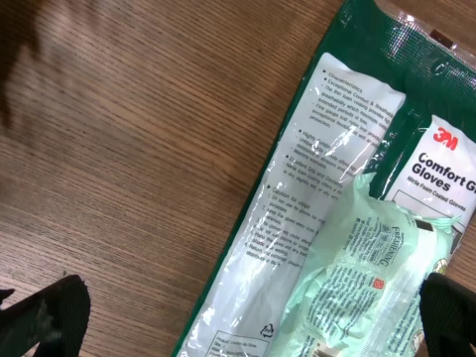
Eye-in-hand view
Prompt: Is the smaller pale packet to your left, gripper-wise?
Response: No.

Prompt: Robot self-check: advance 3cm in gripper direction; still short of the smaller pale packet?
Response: Yes.

